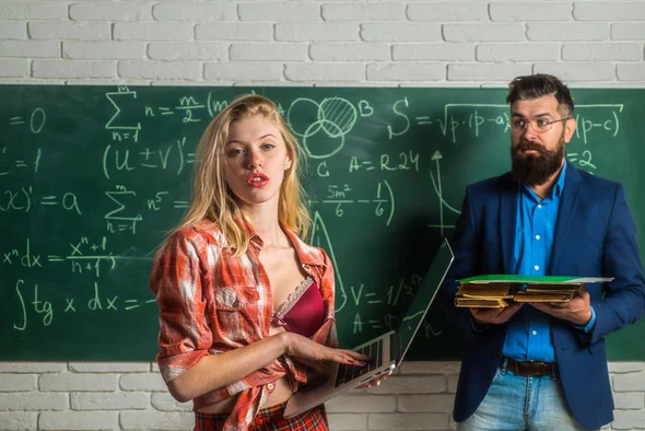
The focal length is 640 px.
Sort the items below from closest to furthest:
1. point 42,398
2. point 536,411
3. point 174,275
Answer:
point 174,275 → point 536,411 → point 42,398

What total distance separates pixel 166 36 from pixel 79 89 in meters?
0.44

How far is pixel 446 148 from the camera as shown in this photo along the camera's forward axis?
108 inches

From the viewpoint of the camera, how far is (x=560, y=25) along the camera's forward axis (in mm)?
2755

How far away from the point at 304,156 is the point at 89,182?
93cm

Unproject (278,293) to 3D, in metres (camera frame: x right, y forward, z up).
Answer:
(-0.11, 1.53, -0.19)

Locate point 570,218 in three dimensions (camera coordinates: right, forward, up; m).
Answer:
(0.82, 2.13, -0.01)

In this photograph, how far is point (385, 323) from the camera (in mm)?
2742

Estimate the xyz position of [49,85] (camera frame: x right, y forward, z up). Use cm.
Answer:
(-117, 275, 55)

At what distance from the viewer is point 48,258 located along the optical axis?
275cm

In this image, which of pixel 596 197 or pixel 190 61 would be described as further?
pixel 190 61

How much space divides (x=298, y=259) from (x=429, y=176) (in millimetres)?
1272

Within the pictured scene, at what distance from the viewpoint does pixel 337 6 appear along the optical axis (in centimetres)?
276

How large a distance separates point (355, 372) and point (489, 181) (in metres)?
1.17

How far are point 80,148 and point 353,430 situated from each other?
1.69 metres

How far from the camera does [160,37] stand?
9.04 ft

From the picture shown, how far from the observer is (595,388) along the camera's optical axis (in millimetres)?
2092

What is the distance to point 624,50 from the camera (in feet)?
9.01

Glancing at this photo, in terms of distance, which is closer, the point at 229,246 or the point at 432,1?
the point at 229,246

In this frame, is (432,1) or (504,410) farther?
(432,1)

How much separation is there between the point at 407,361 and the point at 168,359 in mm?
1598

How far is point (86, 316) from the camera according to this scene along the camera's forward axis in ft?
8.99

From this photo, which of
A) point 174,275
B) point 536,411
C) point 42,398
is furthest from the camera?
point 42,398
